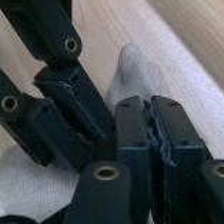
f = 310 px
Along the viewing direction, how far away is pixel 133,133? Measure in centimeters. Approximately 7.9 cm.
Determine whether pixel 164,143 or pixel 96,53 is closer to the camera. Pixel 164,143 is closer.
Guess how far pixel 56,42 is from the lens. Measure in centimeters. That's 9.2 cm.
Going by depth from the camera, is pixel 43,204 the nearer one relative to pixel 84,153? nope
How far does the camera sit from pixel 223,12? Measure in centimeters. Pixel 223,12 sits about 18.0 cm away.
